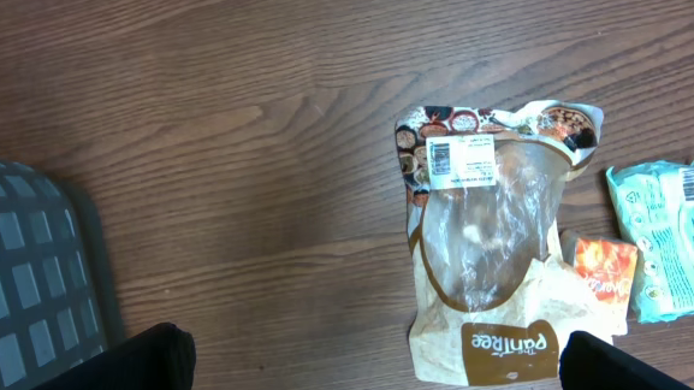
With image rows numbered from the top starting at zero, is the row number of the orange packet at [603, 258] smaller than that of the teal packet at [662, 190]?
No

When listing objects in order starting from the image's right edge, does the teal packet at [662, 190] come after or before the gripper?
Before

